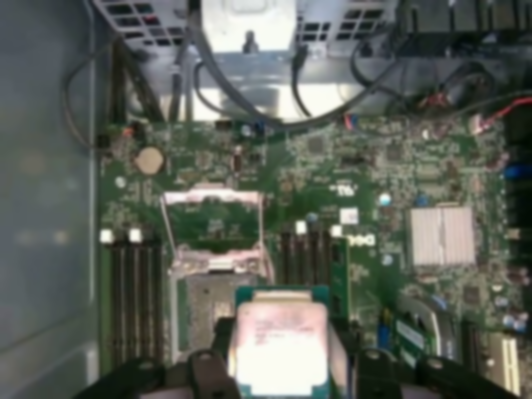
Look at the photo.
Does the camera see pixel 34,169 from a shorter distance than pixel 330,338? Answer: No.
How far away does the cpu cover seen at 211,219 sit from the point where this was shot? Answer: Its depth is about 24.3 cm.
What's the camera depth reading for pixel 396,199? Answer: Around 24.3 cm.
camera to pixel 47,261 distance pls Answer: Close to 18.9 cm.
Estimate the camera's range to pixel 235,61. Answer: Estimated at 17.7 cm.
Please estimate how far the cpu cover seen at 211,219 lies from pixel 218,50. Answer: Around 11.8 cm, point to point.
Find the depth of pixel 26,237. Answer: Close to 17.2 cm.
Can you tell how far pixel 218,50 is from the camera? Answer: Close to 16.7 cm.
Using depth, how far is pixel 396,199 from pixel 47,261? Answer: I get 23.2 cm.
